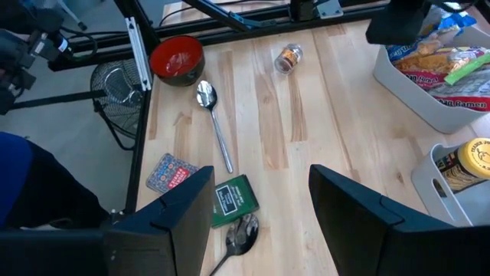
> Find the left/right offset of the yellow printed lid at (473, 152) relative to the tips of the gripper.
0.259 m to the right
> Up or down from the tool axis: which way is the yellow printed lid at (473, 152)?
down
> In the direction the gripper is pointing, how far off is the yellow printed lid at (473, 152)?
0.170 m
